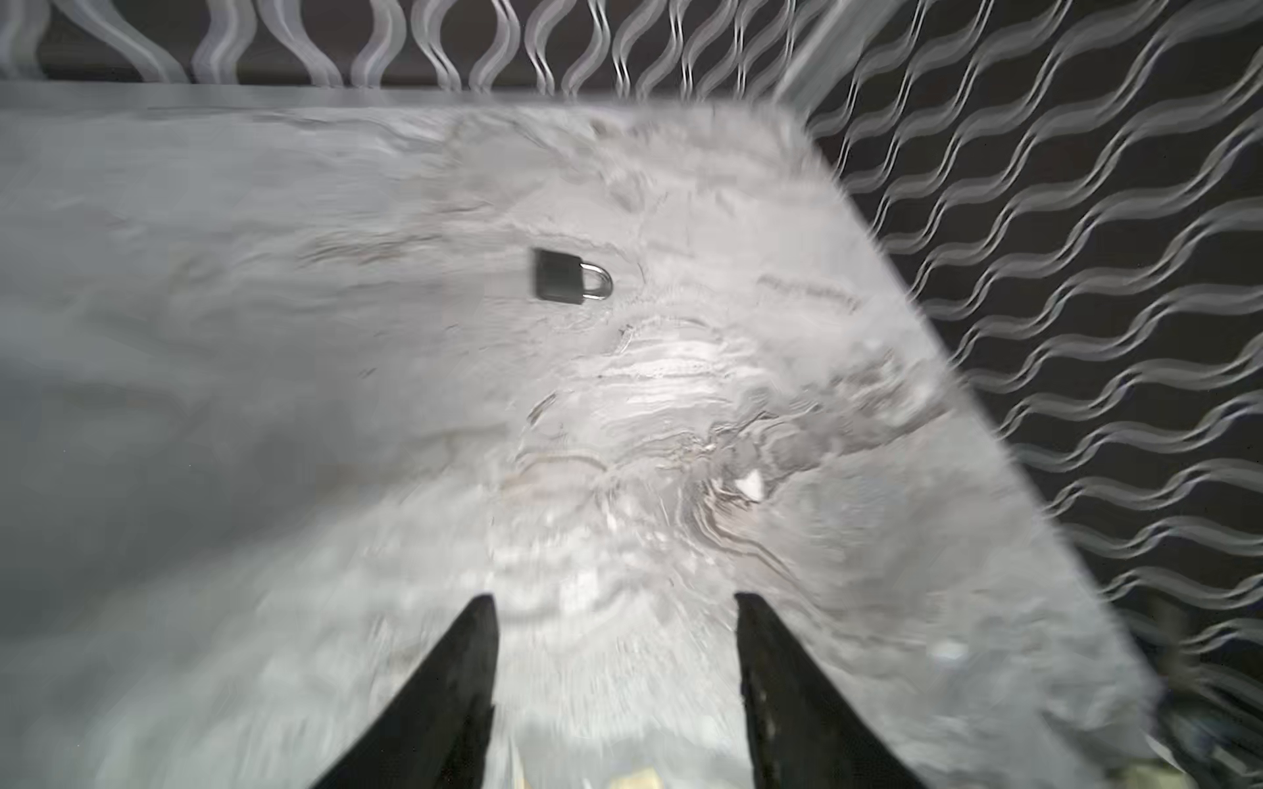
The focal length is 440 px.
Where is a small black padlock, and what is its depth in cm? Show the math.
Position in the image: (559, 269)
Edge pixels: (535, 273), (612, 284)
Span in the image = sqrt((612 - 535)**2 + (284 - 273)**2) = 78 px
True span ~ 5.3 cm
Depth = focal length * true span / span in the image = 440 * 5.3 / 78 = 29.9 cm
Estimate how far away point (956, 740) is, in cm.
28.1
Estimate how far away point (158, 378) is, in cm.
19.0
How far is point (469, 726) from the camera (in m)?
0.079
